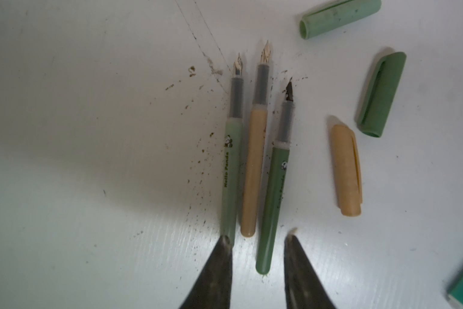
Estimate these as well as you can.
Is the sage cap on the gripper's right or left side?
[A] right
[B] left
[A]
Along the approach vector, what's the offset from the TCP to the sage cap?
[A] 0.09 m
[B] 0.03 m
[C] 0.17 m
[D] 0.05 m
[A]
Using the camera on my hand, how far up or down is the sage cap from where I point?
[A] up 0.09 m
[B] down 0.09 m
[A]
